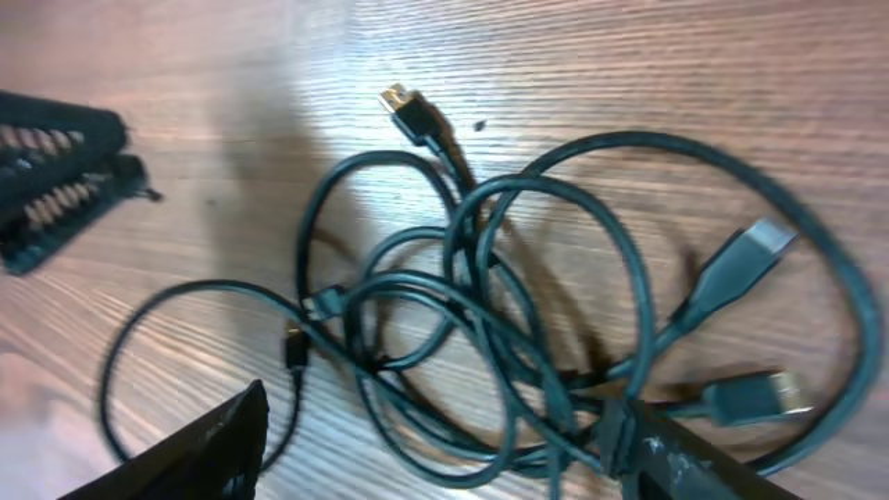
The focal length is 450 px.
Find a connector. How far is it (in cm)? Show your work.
Position in the image: (411, 111)
Opposite edges: (397, 127), (425, 102)
Size in the image = √((425 − 397)² + (127 − 102)²) = 38 px
Real size ≈ 1.8 cm
Depth = focal length × real size ÷ size in the image = 450 × 1.8 ÷ 38 = 21.3 cm
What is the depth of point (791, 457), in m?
0.145
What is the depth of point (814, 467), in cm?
14.4
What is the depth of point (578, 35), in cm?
17.6
